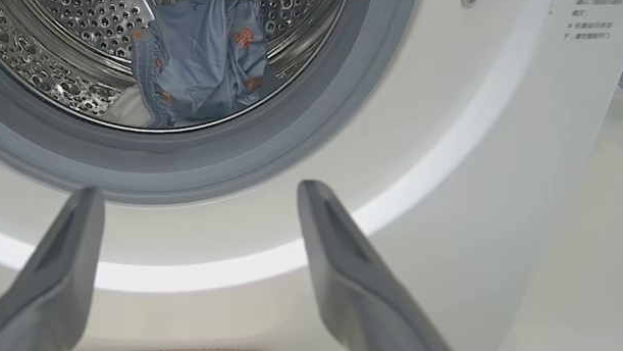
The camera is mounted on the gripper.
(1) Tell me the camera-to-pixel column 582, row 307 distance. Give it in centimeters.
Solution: 83.7 cm
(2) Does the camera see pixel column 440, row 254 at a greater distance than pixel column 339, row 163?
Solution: Yes
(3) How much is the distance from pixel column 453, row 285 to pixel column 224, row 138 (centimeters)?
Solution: 23.0 cm
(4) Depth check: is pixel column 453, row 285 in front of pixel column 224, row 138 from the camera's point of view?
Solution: No
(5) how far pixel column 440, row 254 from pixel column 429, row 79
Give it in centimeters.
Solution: 15.7 cm
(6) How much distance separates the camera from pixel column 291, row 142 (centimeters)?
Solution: 36.7 cm
